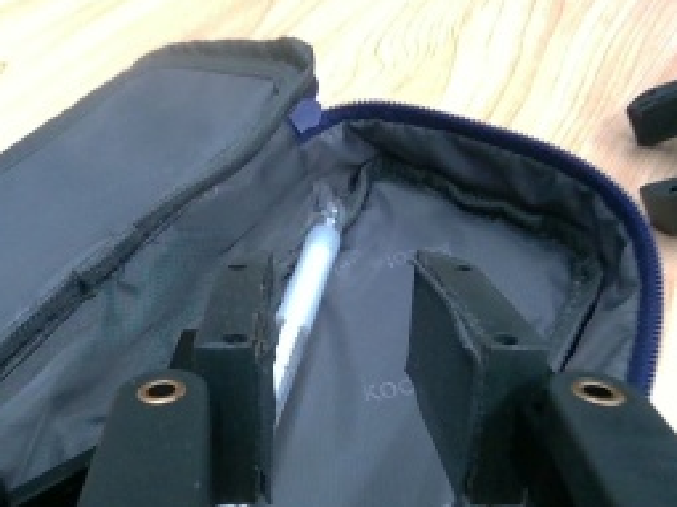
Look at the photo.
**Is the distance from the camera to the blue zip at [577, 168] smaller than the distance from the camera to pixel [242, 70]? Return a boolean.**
true

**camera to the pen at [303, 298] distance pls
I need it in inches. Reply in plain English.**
The pen at [303, 298] sits 7.5 inches from the camera.

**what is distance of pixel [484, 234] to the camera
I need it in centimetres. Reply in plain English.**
Pixel [484, 234] sits 21.5 centimetres from the camera.

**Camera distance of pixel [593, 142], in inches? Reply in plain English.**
Along the camera's viewing axis, pixel [593, 142] is 10.7 inches out.

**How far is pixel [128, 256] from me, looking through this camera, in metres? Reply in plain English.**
From where the picture was taken, pixel [128, 256] is about 0.163 metres away.

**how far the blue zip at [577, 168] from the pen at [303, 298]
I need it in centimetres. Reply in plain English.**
The blue zip at [577, 168] and the pen at [303, 298] are 9.4 centimetres apart.

